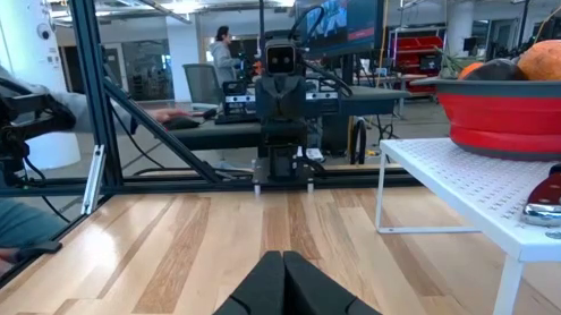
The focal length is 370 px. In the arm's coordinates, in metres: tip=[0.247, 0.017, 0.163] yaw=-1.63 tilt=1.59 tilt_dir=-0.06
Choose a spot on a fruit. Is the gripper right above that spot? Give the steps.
Fruit: at (553, 59)
Spot straight below the gripper: below the picture
Gap right in the picture ~ 0.281 m
Gap up in the picture ~ 0.277 m
Picture right, in the arm's axes = (cos(yaw), sin(yaw)) = (cos(-1.63), sin(-1.63)) = (-0.059, -0.998)
Picture up, in the arm's axes = (-sin(yaw), cos(yaw)) = (0.998, -0.059)
Move = gap right * picture right + gap up * picture up = 0.281 * (-0.059, -0.998) + 0.277 * (0.998, -0.059) = (0.260, -0.297) m
Goal = tip + move = (0.247, 0.017) + (0.260, -0.297) = (0.507, -0.280) m
Distance to move = sqrt(0.260**2 + (-0.297)**2) = 0.395 m
Lined up (within 0.02 m)? 0.395 >= 0.02, so no
